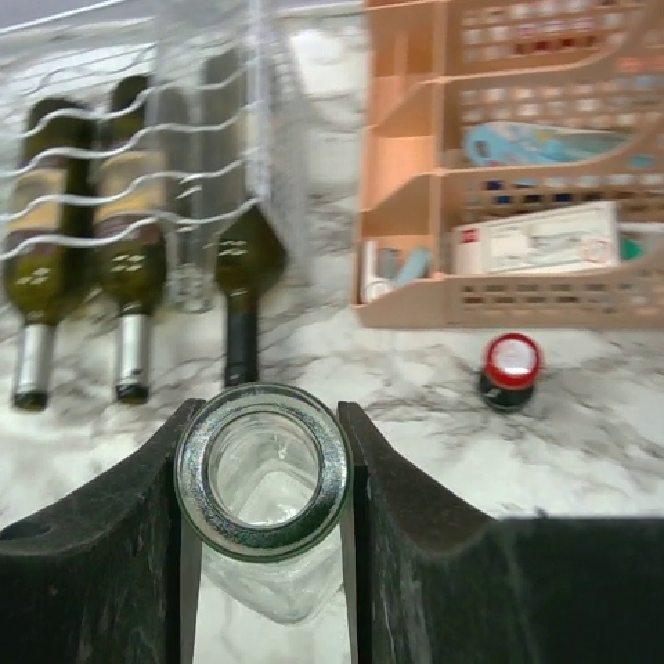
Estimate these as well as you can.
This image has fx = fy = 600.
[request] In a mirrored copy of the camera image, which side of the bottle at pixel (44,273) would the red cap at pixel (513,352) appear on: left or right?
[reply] left
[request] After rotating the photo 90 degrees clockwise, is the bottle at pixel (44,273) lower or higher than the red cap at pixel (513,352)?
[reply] higher
